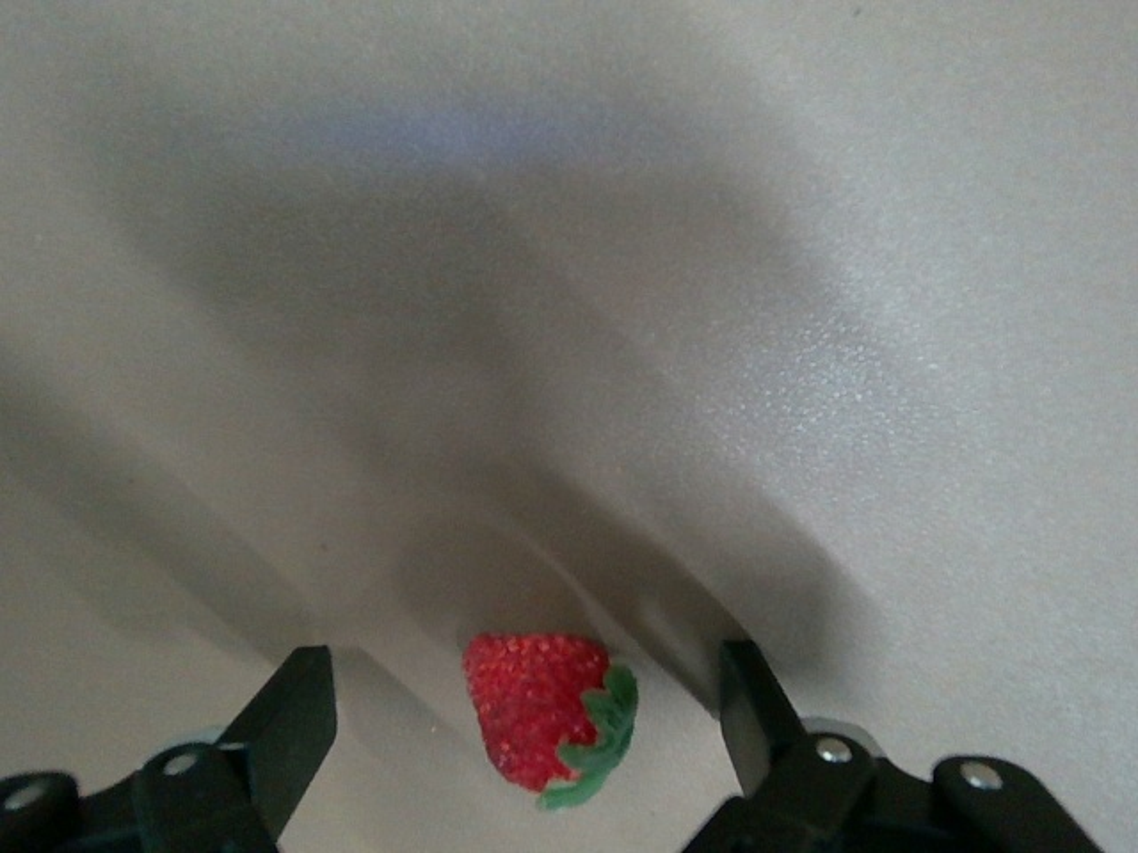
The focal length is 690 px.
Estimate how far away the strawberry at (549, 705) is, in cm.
12.4
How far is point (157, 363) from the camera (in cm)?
13.2
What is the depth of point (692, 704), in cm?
14.1
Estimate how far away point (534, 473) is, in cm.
13.1
